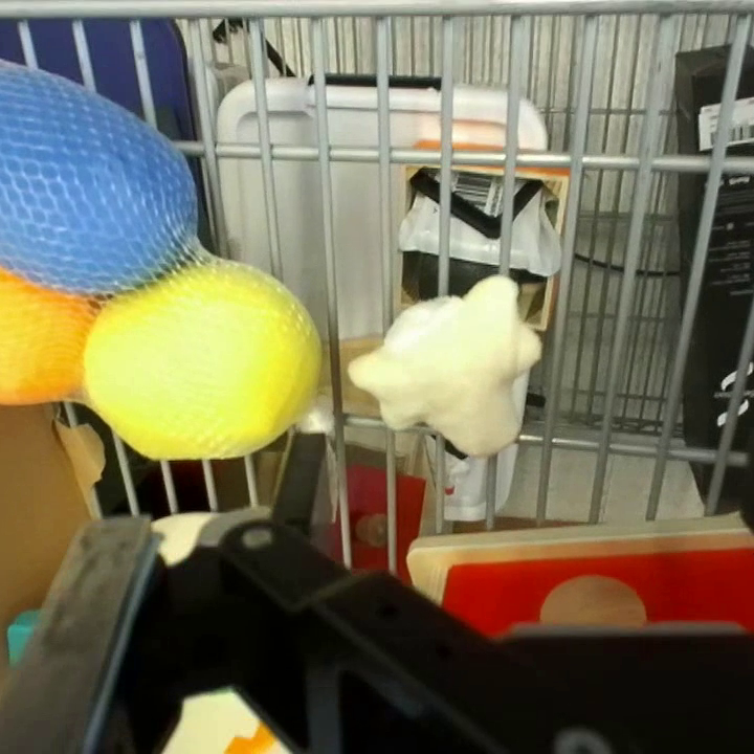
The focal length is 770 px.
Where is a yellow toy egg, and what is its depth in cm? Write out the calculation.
Position in the image: (204, 354)
Endpoints: (98, 413), (309, 318)
Size in the image = √((309 − 98)² + (413 − 318)²) = 231 px
Physical size ≈ 7.6 cm
Depth = focal length × physical size / size in the image = 770 × 7.6 / 231 = 25.3 cm
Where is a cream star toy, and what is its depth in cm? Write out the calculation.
Position in the image: (450, 359)
Endpoints: (380, 410), (541, 343)
Size in the image = √((541 − 380)² + (410 − 343)²) = 174 px
Physical size ≈ 5.8 cm
Depth = focal length × physical size / size in the image = 770 × 5.8 / 174 = 25.7 cm
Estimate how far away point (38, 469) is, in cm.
33.3
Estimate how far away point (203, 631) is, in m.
0.113
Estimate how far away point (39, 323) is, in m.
0.246
